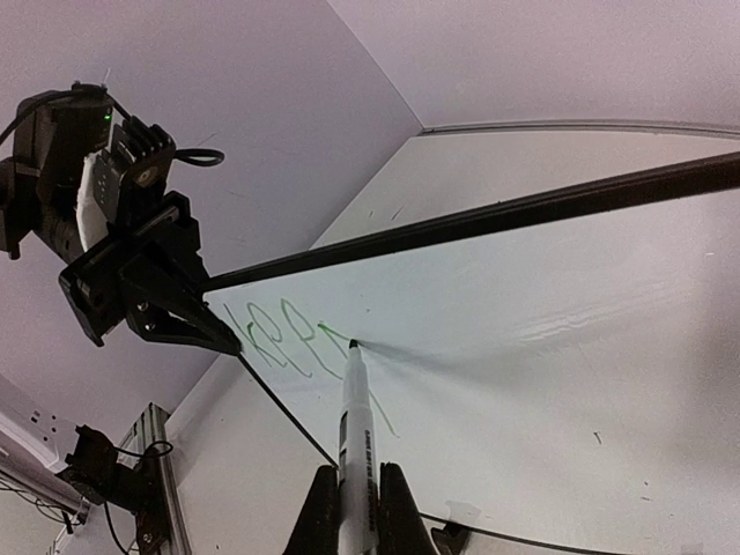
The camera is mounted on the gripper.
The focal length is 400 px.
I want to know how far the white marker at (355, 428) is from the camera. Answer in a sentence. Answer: The white marker at (355, 428) lies at roughly 4.2 inches from the camera.
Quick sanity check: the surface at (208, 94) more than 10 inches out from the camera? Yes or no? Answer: yes
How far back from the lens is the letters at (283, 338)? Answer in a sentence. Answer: The photo places the letters at (283, 338) at a depth of 7.0 inches.
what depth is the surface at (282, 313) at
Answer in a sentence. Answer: The estimated depth of the surface at (282, 313) from the camera is 6.5 inches.
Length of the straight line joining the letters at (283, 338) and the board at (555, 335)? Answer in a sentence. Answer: The board at (555, 335) lies at a distance from the letters at (283, 338) of about 4.7 inches.
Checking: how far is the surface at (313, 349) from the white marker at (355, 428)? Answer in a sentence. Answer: The straight-line distance between the surface at (313, 349) and the white marker at (355, 428) is 2.6 inches.
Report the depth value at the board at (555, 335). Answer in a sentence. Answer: Measured from the camera, the board at (555, 335) is 3.8 inches away.
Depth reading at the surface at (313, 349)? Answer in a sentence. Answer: The range from the camera to the surface at (313, 349) is 6.6 inches.
